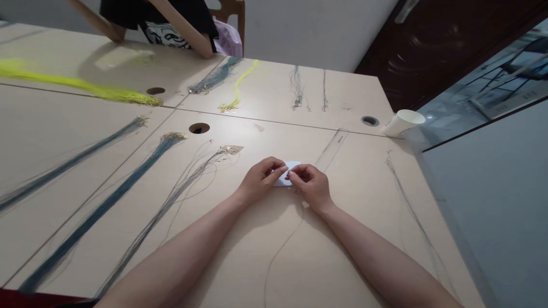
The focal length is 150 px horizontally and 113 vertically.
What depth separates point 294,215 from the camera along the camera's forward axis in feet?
0.95

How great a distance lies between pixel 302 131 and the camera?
1.471 feet

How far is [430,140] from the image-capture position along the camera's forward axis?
5.431 ft

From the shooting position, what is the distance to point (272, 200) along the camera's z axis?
12.06 inches

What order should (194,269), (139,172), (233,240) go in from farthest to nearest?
(139,172) → (233,240) → (194,269)

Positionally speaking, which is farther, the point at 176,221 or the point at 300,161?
the point at 300,161

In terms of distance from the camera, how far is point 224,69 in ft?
2.10

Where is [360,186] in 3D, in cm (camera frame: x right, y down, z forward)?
(20.6, 10.3, 34.3)

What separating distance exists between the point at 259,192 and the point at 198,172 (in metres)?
0.17

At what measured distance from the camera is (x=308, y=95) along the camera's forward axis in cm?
57.1

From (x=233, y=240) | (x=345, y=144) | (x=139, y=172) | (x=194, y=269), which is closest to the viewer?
(x=194, y=269)

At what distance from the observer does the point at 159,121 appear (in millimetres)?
436

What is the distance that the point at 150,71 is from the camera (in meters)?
0.57

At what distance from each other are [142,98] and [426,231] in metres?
0.84

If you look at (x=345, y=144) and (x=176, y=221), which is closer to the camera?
(x=176, y=221)

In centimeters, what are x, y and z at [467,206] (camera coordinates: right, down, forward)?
(164.9, 59.6, 118.2)

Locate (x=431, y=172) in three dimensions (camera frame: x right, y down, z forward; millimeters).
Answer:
(1556, 249, 1421)

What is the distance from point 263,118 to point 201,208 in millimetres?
355

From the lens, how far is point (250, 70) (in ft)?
2.15

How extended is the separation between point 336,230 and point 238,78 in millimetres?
704

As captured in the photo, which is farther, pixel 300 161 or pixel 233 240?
pixel 300 161

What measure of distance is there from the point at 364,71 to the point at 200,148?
189.6 centimetres

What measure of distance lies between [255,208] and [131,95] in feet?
1.85
